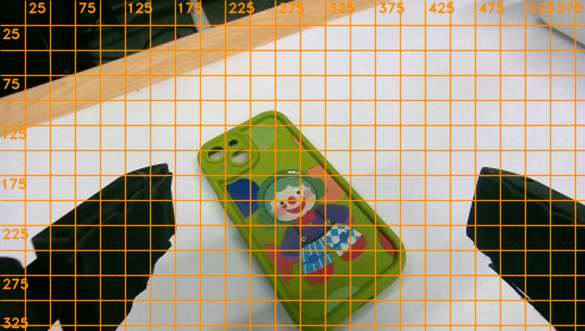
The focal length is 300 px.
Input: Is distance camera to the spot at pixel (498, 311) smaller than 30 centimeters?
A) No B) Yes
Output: B
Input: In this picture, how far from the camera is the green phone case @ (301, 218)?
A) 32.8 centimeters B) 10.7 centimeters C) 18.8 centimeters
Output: C
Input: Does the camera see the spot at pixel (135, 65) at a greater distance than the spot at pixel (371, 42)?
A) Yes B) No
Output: A
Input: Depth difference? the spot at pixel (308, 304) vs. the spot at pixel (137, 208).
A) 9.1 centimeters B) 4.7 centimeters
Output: A
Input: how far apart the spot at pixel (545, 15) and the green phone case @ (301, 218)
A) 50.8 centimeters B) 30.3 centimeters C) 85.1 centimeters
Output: B
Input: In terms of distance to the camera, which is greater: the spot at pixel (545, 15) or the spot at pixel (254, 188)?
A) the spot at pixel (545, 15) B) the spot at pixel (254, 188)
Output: A
